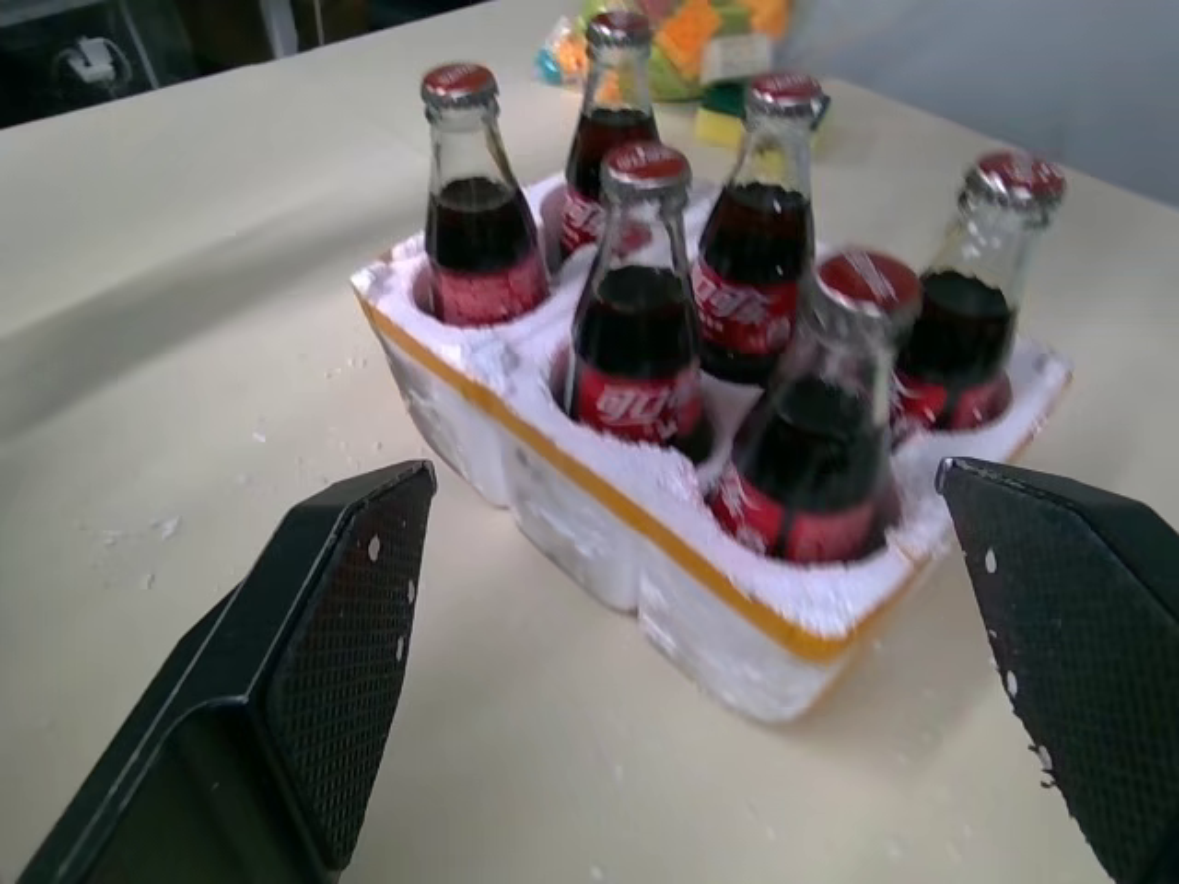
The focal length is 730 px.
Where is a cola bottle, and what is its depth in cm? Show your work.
Location: (951, 363)
Endpoints: (941, 429), (1013, 153)
Size in the image = √((1013 - 941)² + (429 - 153)²) = 285 px
Actual size ≈ 9.4 cm
Distance from the camera = focal length · actual size / size in the image = 730 · 9.4 / 285 = 24.1 cm
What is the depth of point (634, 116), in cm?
33.0
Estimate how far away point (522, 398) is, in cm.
27.0
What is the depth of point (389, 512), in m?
0.085
